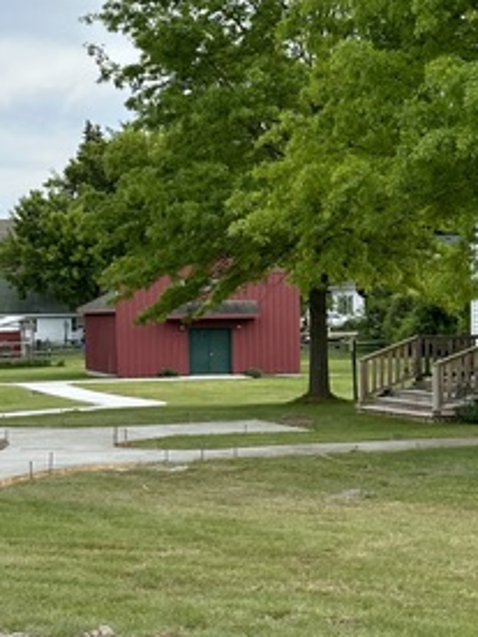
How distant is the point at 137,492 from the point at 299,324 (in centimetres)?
4329

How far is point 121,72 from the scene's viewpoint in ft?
104

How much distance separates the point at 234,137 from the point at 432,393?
654cm

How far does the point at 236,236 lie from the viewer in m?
29.5

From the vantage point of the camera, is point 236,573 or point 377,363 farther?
point 377,363

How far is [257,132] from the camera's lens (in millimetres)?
30188

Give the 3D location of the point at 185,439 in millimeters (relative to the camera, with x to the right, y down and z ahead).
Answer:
(-771, 1763, 23014)

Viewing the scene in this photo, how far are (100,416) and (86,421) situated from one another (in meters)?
1.32

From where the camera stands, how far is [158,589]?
1019cm

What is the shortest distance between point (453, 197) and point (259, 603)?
1093cm

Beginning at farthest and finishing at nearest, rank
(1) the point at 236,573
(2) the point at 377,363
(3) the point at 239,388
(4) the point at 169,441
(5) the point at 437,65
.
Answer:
(3) the point at 239,388
(2) the point at 377,363
(4) the point at 169,441
(5) the point at 437,65
(1) the point at 236,573

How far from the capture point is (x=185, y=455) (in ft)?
68.2

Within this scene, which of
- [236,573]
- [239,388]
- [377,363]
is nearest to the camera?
[236,573]

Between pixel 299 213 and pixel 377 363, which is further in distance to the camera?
pixel 377 363

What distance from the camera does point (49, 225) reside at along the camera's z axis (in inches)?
3171

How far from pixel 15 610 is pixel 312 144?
13.5 metres

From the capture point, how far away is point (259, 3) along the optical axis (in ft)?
99.8

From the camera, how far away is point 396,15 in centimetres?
1906

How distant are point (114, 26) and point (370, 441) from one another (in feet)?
40.4

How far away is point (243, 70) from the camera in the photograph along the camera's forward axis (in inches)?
1187

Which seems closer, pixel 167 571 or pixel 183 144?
pixel 167 571

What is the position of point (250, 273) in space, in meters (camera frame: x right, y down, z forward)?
(0.23, -0.88, 31.18)

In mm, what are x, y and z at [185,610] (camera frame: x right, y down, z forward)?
(-312, 1710, 9224)
